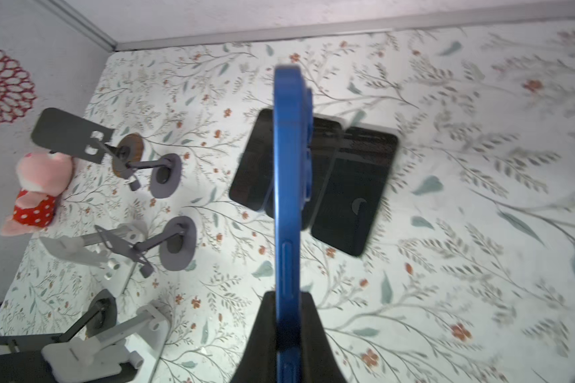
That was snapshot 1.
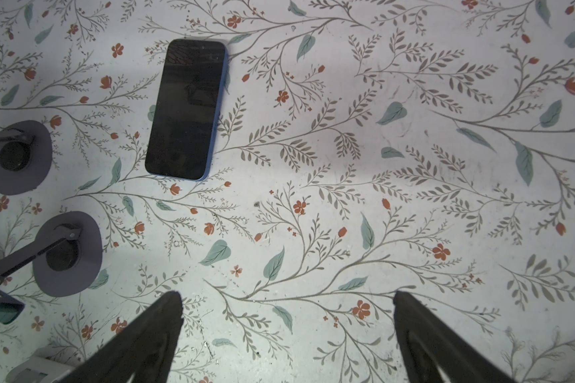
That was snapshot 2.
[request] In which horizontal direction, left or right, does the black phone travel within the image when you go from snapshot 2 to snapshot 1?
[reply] Right.
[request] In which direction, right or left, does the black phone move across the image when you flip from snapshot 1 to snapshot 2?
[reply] Left.
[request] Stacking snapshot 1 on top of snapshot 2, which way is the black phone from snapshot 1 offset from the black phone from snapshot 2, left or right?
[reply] Right.
